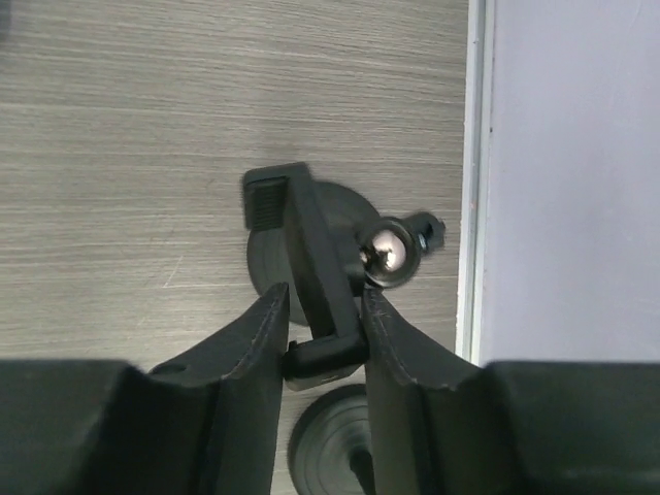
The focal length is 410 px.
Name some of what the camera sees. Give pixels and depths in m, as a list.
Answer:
- thin black slab (309, 270): 0.129 m
- shiny screw (384, 253): 0.144 m

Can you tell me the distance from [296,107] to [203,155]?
0.08 m

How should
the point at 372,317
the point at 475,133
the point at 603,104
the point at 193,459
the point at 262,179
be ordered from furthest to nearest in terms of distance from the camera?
the point at 475,133, the point at 603,104, the point at 262,179, the point at 372,317, the point at 193,459

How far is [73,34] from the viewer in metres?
0.27

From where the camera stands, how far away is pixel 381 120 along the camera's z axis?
33.0 centimetres

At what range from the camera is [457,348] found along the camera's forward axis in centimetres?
36.2

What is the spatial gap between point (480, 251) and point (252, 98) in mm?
234

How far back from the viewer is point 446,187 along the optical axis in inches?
13.73

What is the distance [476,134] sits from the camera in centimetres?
35.5

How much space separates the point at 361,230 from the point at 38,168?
25.1 centimetres

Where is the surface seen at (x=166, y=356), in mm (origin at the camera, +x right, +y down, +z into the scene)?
(-124, 82, 302)

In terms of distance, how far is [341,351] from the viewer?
0.374 feet

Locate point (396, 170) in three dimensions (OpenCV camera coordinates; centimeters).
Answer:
(5.4, -6.4, 33.7)

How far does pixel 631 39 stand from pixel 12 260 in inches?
17.04

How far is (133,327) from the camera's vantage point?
0.967 ft

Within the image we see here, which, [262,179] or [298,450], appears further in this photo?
[298,450]

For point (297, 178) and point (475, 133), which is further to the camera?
point (475, 133)

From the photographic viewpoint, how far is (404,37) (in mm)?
331
